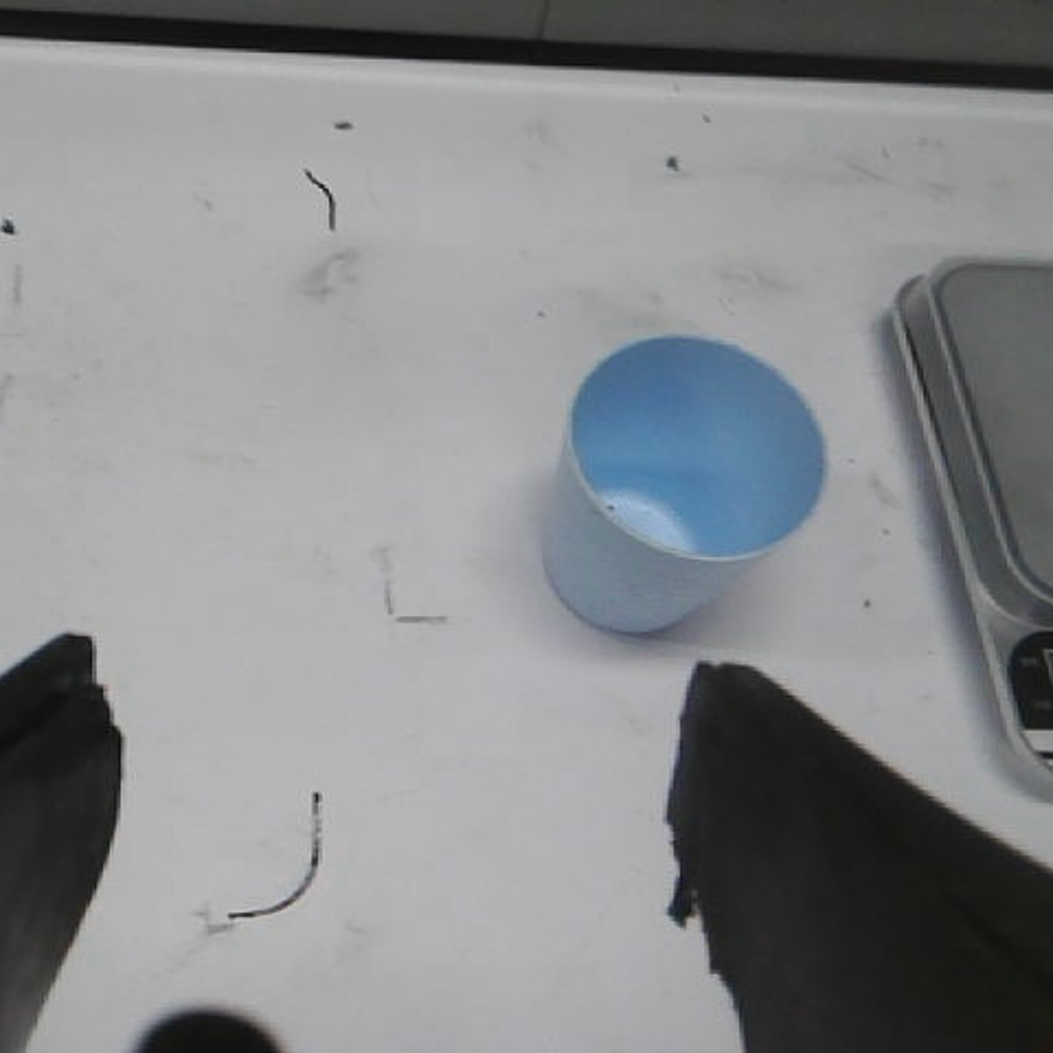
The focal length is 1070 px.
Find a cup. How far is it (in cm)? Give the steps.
Location: (689, 470)
Endpoints: (549, 574), (780, 375)
Size in the image = sqrt((780 - 549)**2 + (574 - 375)**2) = 305 px
Physical size ~ 9.7 cm
Distance from the camera = focal length * physical size / size in the image = 1070 * 9.7 / 305 = 34.0 cm
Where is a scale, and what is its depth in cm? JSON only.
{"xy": [1012, 345], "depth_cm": 39.2}
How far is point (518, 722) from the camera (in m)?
0.346
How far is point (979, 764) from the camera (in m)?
0.352
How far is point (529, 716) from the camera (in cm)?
34.8
